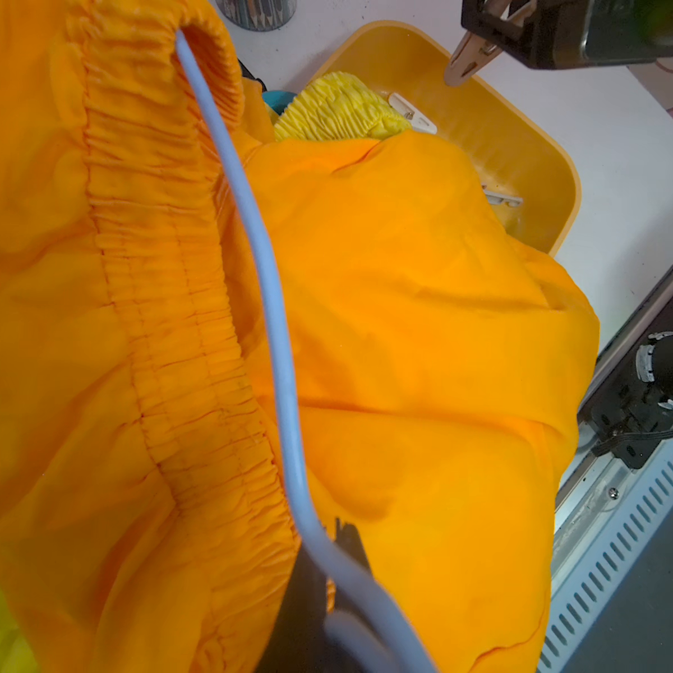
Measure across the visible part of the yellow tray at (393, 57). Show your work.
Real span ≈ 24.0 cm
Edge pixels: (348, 39), (574, 218)
Apparent span = √((574 - 348)² + (218 - 39)²) = 288 px
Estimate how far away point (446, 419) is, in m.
0.162
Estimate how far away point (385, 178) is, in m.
0.179
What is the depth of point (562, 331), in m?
0.188
